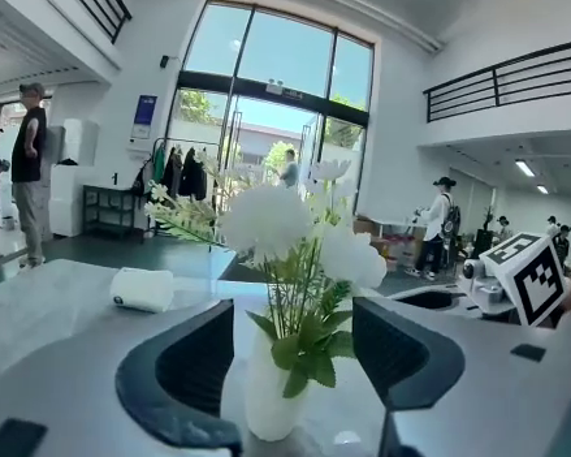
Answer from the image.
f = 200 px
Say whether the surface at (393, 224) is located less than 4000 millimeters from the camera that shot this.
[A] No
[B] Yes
[B] Yes
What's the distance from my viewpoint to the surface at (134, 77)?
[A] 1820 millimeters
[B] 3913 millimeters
[A] 1820 millimeters
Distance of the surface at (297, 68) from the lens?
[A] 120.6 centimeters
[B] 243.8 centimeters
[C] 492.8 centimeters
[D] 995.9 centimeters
[B] 243.8 centimeters
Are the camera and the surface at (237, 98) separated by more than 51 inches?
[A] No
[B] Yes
[B] Yes
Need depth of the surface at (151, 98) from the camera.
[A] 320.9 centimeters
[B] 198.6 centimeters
[B] 198.6 centimeters
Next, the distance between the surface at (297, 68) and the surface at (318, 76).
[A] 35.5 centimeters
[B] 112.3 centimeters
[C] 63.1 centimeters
[A] 35.5 centimeters
